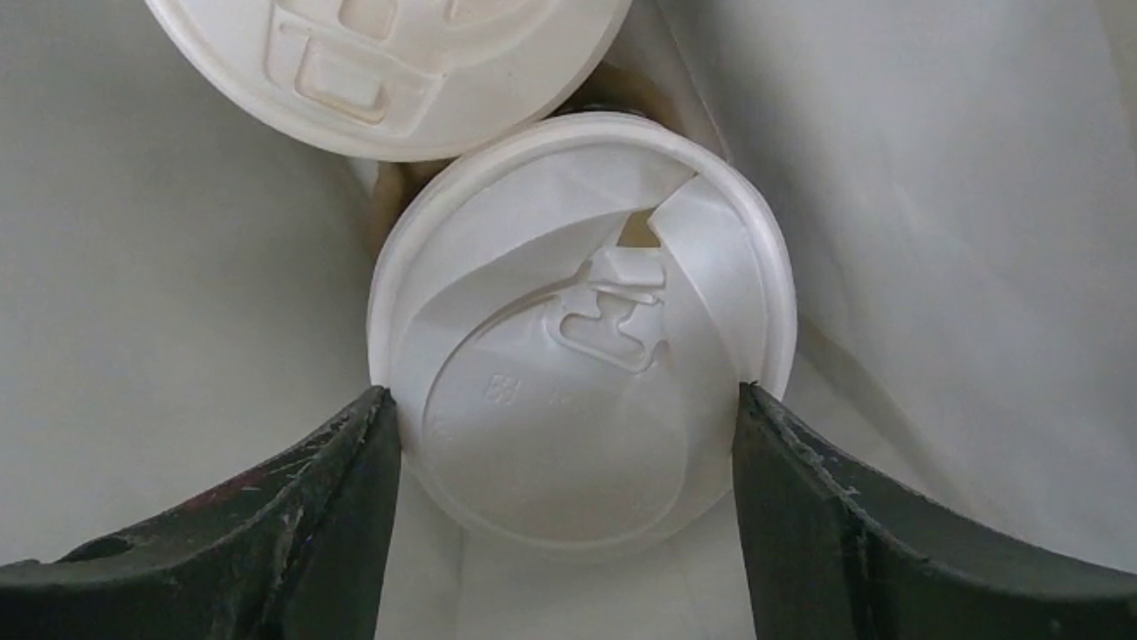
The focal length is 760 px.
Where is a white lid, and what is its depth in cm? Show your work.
Pixel: (567, 346)
Opposite edges: (508, 140), (671, 535)
Size in the image = sqrt((671 - 508)**2 + (535 - 140)**2) = 427 px
Actual size ~ 8.5 cm
Distance = focal length * actual size / size in the image = 760 * 8.5 / 427 = 15.1 cm
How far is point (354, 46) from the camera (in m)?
0.14
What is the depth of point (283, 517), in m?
0.08
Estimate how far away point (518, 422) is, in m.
0.15
